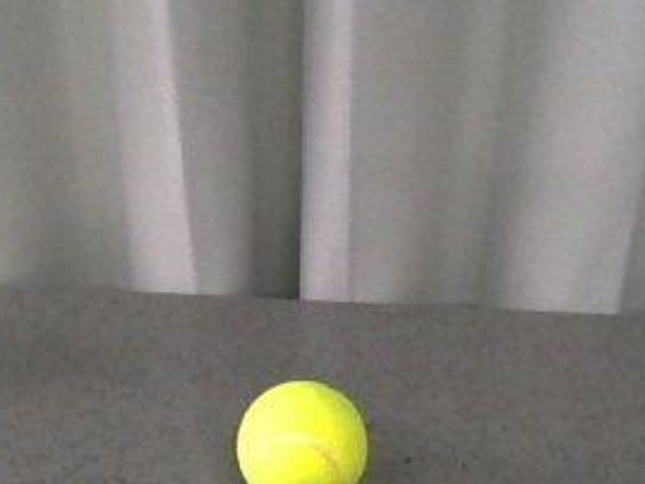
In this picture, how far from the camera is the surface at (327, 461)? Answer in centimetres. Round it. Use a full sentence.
From the viewpoint of this photo, the surface at (327, 461) is 46 cm away.

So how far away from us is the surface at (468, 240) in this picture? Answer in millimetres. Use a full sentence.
The z-distance from the camera to the surface at (468, 240) is 703 mm.

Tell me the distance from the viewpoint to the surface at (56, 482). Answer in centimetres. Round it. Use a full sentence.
Along the camera's viewing axis, the surface at (56, 482) is 51 cm out.

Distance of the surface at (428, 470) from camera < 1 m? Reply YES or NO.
YES

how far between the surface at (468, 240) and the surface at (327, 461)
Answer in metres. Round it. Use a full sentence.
Going straight from the surface at (468, 240) to the surface at (327, 461) covers 0.28 m.

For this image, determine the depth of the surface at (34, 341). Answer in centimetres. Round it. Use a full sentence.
From the lens, the surface at (34, 341) is about 64 cm away.

